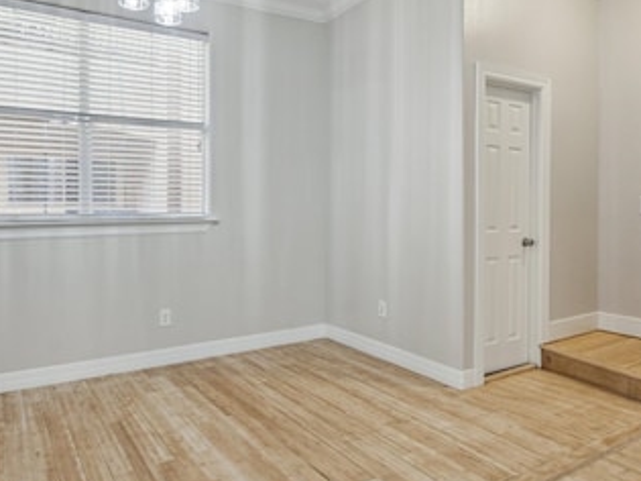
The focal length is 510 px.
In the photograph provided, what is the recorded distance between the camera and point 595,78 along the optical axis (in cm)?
440

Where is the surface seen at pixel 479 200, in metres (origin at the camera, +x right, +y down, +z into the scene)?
(1.10, -0.28, 3.57)

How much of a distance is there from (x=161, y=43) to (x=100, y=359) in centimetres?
249

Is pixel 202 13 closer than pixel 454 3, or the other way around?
pixel 454 3

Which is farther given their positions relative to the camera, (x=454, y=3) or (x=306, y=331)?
(x=306, y=331)

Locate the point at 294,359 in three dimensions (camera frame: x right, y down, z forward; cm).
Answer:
(-22, 97, 424)

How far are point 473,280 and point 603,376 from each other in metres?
1.07

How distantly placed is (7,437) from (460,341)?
2.81m

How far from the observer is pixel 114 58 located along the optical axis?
3.85 metres

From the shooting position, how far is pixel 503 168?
3835 mm

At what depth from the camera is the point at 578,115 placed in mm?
4263

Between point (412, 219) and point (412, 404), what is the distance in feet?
4.48

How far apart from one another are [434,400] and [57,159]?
10.2 feet

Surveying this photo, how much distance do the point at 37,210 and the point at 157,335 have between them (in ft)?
4.21

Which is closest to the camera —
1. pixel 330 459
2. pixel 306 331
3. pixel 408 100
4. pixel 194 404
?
pixel 330 459

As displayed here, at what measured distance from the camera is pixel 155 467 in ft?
8.31

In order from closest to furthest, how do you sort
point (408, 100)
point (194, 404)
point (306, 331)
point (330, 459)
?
1. point (330, 459)
2. point (194, 404)
3. point (408, 100)
4. point (306, 331)

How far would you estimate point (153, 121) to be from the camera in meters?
4.01

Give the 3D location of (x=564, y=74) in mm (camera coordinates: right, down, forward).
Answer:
(1960, -1337, 4133)

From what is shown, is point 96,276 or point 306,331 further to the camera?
point 306,331

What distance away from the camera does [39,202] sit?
3.60 meters

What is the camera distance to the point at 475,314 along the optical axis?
361 centimetres

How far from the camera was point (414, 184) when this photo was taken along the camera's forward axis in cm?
389
